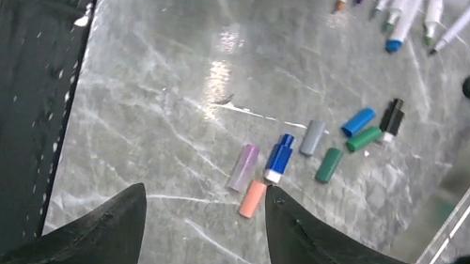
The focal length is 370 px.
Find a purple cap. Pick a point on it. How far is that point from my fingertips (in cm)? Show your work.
Where the fingertips would meet: at (203, 194), depth: about 14.9 cm
Purple cap: at (242, 174), depth: about 30.2 cm
Forward = object depth - fingertip depth = 30.2 - 14.9 = 15.3 cm
Right of the fingertips: about 2.6 cm
Down from the fingertips: about 0.3 cm
Distance = sqrt(forward^2 + right^2 + down^2) = sqrt(15.3^2 + 2.6^2 + 0.3^2) = 15.5 cm
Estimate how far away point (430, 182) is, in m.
0.354
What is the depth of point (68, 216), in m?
0.279
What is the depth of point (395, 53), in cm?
34.0
